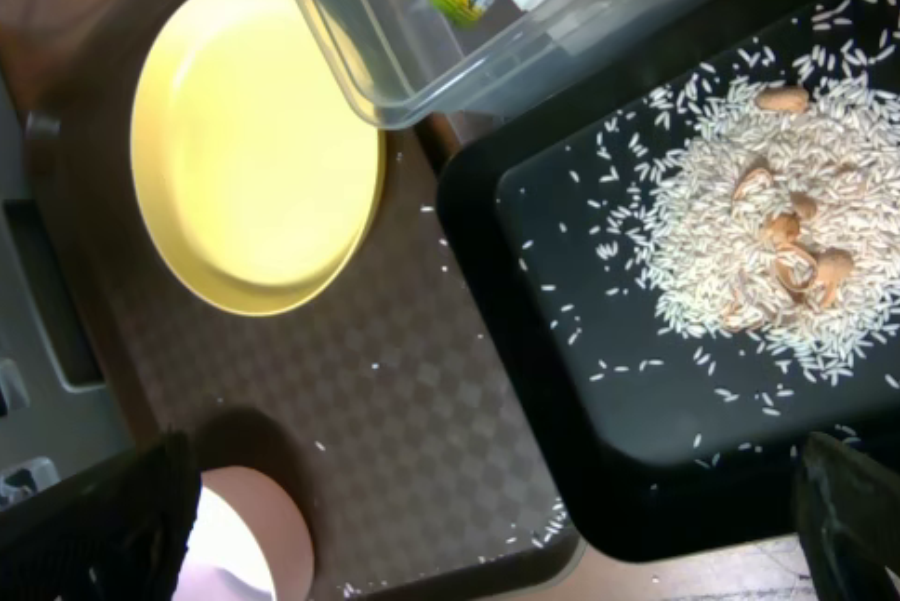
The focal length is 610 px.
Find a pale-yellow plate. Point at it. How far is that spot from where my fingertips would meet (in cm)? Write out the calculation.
Where the fingertips would meet: pixel (485, 485), depth ≈ 9.5 cm
Pale-yellow plate: pixel (259, 160), depth ≈ 35.1 cm
Forward = object depth - fingertip depth = 35.1 - 9.5 = 25.6 cm
Right of the fingertips ≈ -13.2 cm
Down from the fingertips ≈ -9.5 cm
Straight-line distance = √(forward² + right² + down²) = √(25.6² + (-13.2)² + (-9.5)²) = 30.3 cm
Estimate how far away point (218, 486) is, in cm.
34.9
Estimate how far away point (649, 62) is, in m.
0.244
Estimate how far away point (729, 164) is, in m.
0.246
